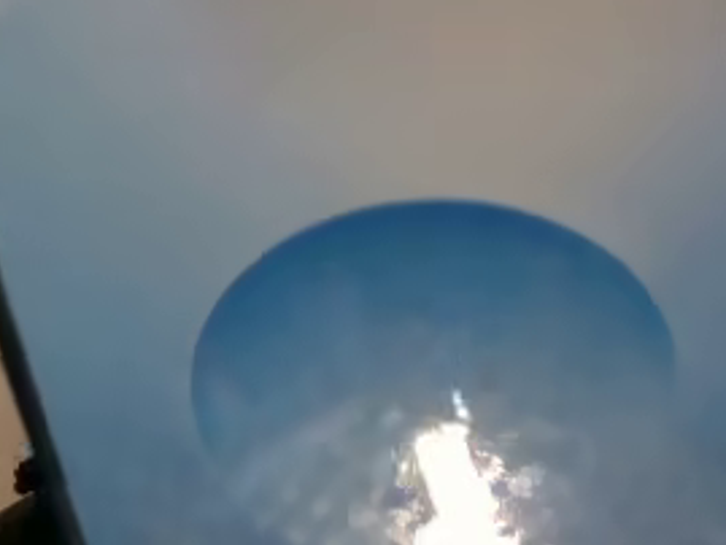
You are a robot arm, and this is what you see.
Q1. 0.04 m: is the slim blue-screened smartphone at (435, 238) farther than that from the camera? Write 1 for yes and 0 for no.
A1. 1

